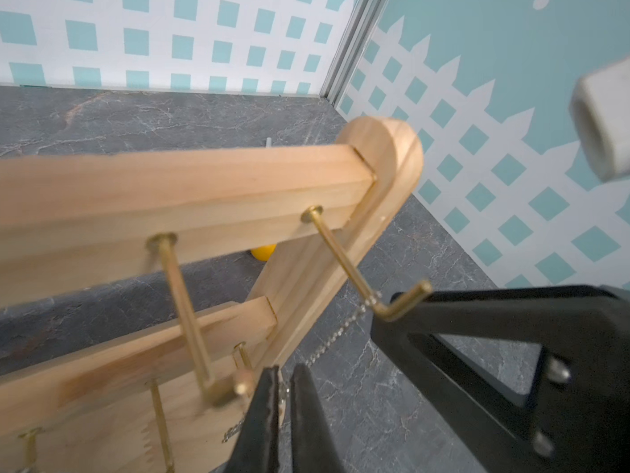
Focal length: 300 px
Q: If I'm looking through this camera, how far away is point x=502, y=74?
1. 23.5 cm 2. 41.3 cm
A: 2.
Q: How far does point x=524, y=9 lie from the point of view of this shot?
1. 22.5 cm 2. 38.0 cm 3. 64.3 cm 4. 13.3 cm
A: 2.
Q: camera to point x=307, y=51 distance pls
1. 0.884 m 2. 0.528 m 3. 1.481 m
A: 2.
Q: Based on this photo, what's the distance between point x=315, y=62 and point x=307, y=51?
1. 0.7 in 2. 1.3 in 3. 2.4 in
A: 2.
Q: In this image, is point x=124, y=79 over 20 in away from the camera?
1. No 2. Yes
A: 1.
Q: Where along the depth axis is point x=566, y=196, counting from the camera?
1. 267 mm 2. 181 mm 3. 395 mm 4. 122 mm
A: 3.
